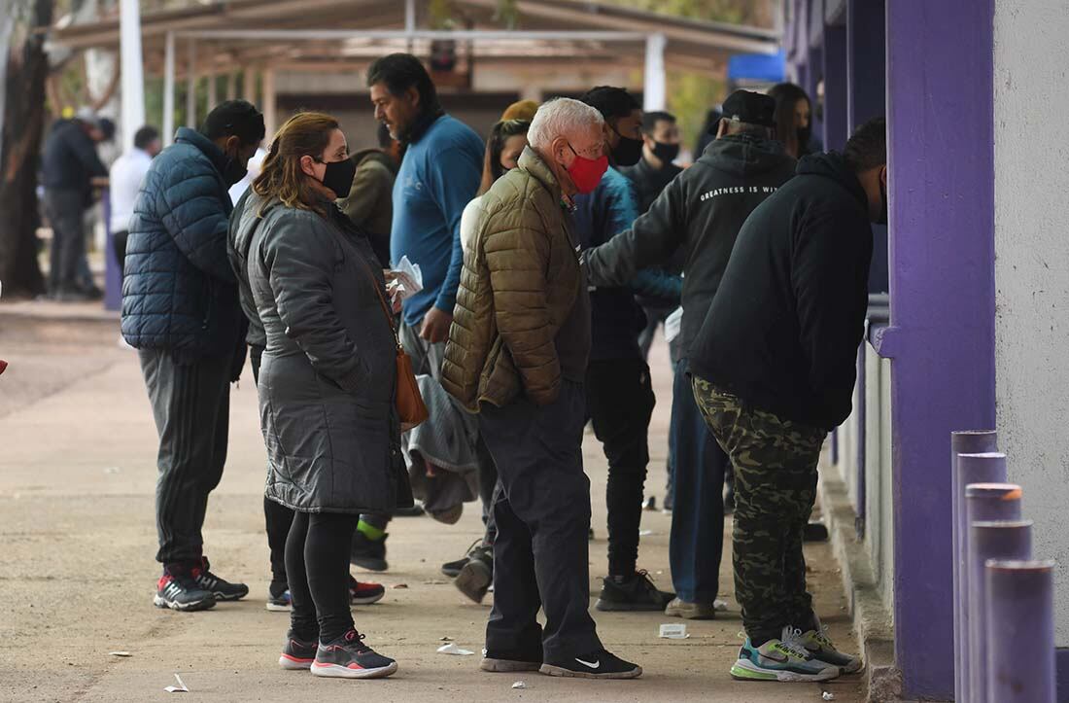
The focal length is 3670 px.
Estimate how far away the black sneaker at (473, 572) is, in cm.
1381.2
